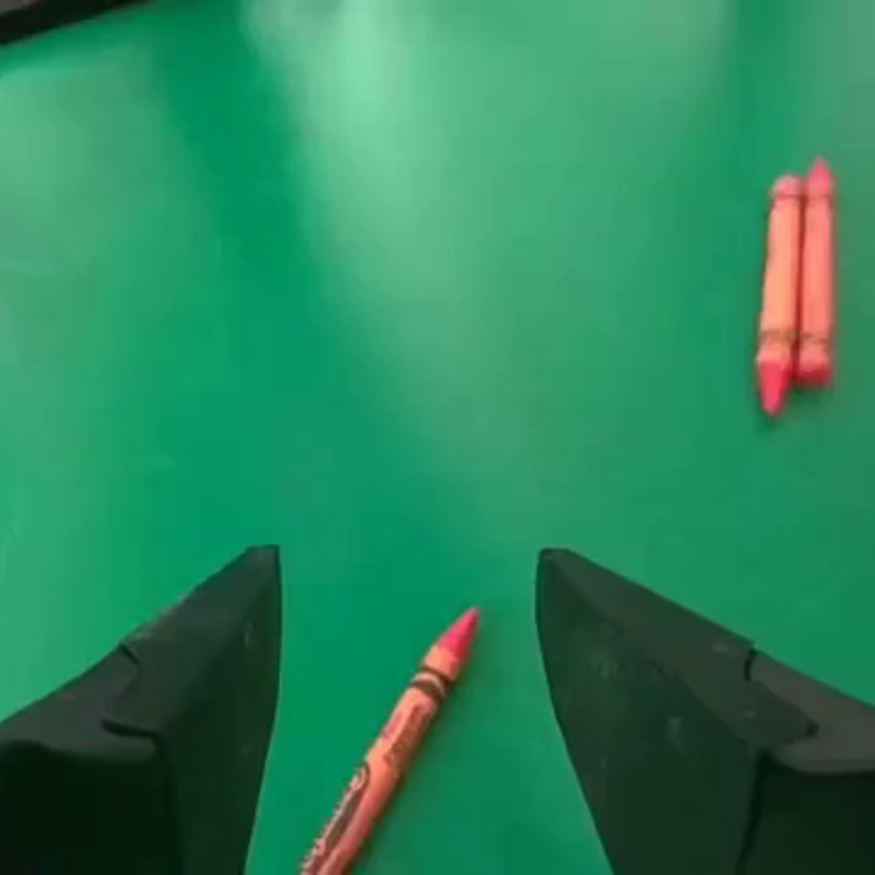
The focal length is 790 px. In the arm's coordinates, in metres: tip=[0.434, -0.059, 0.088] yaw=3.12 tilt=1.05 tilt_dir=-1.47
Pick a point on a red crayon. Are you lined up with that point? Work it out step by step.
Red crayon: at (392, 744)
Spot straight below the gripper: (470, 774)
Gap right in the picture ~ -0.016 m
Gap up in the picture ~ 0.006 m
Picture right, in the arm's axes = (cos(yaw), sin(yaw)) = (cos(3.12), sin(3.12)) = (-1.000, 0.022)
Picture up, in the arm's axes = (-sin(yaw), cos(yaw)) = (-0.022, -1.000)
Move = gap right * picture right + gap up * picture up = -0.016 * (-1.000, 0.022) + 0.006 * (-0.022, -1.000) = (0.016, -0.006) m
Target = tip + move = (0.434, -0.059) + (0.016, -0.006) = (0.450, -0.065) m
Distance to move = sqrt(0.016**2 + (-0.006)**2) = 0.017 m
Lined up (within 0.02 m)? 0.017 < 0.02, so yes
